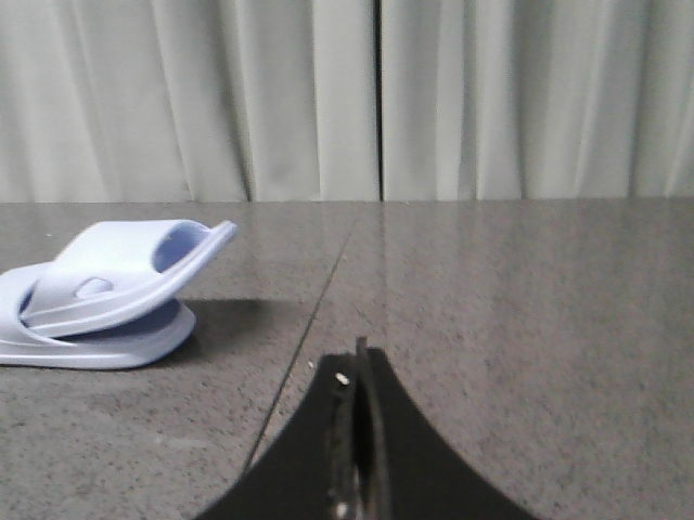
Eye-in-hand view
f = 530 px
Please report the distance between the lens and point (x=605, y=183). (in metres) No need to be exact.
around 0.71 metres

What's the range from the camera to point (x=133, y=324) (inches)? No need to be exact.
around 16 inches

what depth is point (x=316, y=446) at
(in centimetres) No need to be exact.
around 8 centimetres

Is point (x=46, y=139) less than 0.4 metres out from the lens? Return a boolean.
false

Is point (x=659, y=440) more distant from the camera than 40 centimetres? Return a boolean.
false

